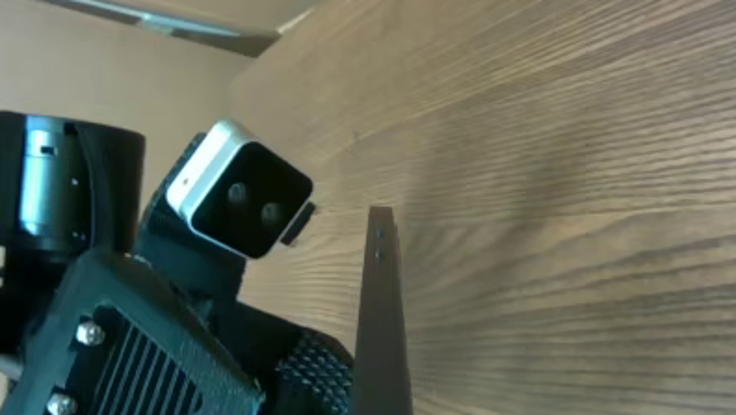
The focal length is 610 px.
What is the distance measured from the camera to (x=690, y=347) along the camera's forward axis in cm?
25.9

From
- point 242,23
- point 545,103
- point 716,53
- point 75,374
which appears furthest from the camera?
point 242,23

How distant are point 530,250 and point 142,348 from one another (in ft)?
0.81

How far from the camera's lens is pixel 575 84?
1.108 feet

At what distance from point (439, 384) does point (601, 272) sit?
0.520 ft

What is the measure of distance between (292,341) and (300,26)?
0.53 meters

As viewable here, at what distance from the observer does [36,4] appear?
894 millimetres

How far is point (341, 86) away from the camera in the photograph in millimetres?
600

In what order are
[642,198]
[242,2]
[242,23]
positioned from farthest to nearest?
[242,23]
[242,2]
[642,198]

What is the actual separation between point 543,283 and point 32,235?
0.26 meters

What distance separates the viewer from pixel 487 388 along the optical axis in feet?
1.22

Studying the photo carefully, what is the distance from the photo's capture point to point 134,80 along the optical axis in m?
0.94

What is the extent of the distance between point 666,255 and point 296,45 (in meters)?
0.53

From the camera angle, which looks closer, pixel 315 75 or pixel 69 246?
pixel 69 246

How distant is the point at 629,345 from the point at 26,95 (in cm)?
86.2

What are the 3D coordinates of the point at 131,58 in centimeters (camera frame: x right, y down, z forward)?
(-35.4, -22.1, 94.3)

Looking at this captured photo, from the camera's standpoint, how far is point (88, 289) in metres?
0.17

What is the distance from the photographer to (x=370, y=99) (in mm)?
544

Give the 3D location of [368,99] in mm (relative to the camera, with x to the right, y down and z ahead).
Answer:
(2, -95, 547)

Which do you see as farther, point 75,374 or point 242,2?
point 242,2

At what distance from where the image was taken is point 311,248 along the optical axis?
0.62 m

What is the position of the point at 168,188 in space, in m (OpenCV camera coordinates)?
(-0.078, -0.007, 0.244)
